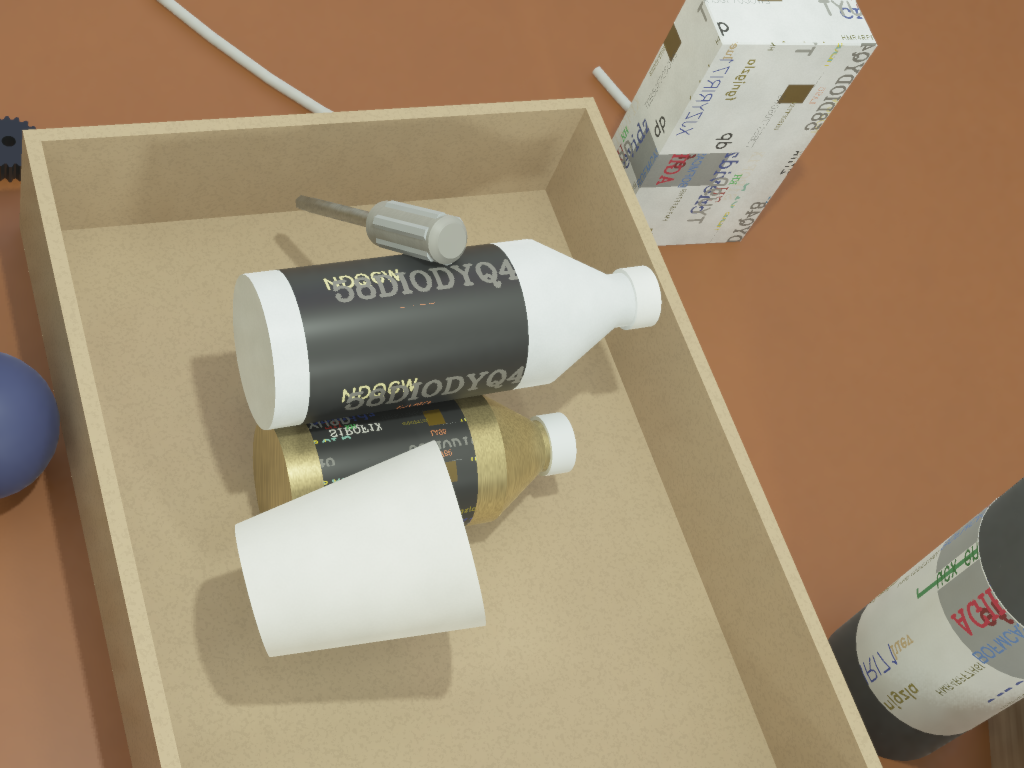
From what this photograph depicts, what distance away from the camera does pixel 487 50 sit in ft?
3.02

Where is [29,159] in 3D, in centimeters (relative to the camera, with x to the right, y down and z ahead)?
(-22.2, -10.3, 68.9)

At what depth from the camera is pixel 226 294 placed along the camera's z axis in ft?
2.52

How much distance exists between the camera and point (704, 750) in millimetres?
714

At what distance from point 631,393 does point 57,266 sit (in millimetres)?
307

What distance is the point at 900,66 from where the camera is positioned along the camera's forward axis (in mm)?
1027

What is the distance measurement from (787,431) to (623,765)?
0.23 metres

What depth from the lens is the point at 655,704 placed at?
0.72 metres

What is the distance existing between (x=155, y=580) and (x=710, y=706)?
271 mm

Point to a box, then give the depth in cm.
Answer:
(734, 109), 77.6 cm

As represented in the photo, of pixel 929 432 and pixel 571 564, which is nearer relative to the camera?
pixel 571 564

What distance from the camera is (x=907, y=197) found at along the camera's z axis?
0.96 metres

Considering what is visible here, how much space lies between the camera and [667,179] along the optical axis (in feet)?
2.68

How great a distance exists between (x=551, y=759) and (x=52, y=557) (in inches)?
9.63

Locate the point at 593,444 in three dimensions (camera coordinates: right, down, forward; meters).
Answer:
(0.043, 0.032, 0.787)

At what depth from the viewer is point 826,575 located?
0.79 meters

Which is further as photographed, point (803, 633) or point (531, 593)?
point (531, 593)

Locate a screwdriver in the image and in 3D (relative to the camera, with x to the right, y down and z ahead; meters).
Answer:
(400, 227), at (-0.050, -0.070, 0.670)
